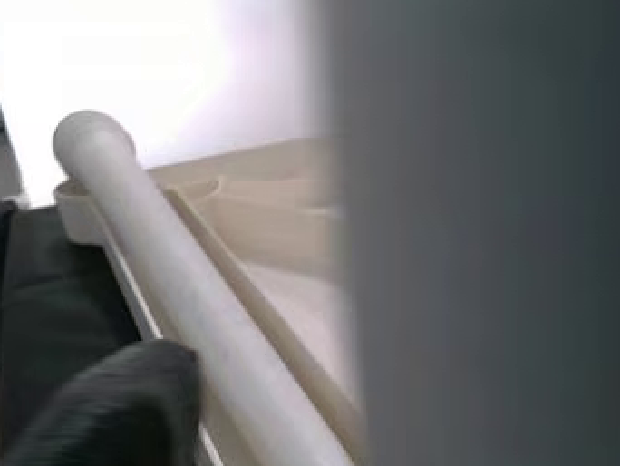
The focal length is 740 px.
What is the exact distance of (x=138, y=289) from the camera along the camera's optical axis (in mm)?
341

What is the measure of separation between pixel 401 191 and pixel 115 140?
0.398 meters

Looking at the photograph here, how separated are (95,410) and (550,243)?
47 mm

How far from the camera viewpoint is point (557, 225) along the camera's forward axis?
64mm

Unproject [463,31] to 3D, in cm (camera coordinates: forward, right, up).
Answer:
(6.8, 1.4, 1.9)

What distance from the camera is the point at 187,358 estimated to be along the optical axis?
0.279ft

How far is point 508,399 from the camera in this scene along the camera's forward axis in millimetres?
72

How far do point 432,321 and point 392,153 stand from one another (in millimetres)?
19

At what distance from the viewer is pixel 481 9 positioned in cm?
6.6

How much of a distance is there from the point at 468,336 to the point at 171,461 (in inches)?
1.35

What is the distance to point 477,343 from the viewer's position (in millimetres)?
74

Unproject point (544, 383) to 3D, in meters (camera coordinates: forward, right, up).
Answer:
(0.068, 0.023, -0.015)

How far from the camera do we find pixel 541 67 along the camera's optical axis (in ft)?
0.207

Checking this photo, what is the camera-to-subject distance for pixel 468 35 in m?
0.068

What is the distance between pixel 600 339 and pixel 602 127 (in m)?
0.019

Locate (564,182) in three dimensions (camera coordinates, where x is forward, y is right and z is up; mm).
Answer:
(63, 22, 4)

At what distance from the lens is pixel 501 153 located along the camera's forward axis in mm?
68
